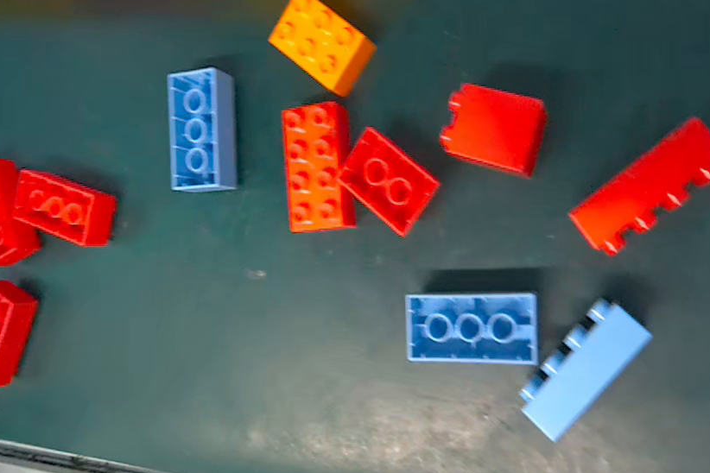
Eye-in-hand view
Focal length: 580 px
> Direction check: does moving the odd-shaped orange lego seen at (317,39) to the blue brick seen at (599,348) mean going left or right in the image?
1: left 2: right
2
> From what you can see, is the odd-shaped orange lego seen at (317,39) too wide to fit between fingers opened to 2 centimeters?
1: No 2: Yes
2
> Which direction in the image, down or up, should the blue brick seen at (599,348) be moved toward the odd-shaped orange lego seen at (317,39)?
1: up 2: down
1
